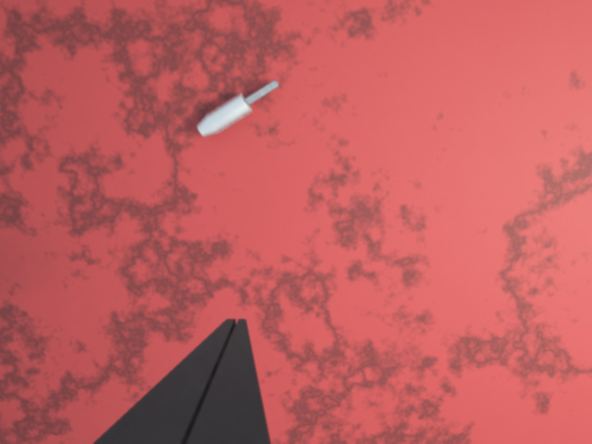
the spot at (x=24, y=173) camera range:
0.24 m
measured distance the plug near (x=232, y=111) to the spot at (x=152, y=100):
0.04 m
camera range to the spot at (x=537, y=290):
0.24 m
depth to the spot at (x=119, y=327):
0.26 m
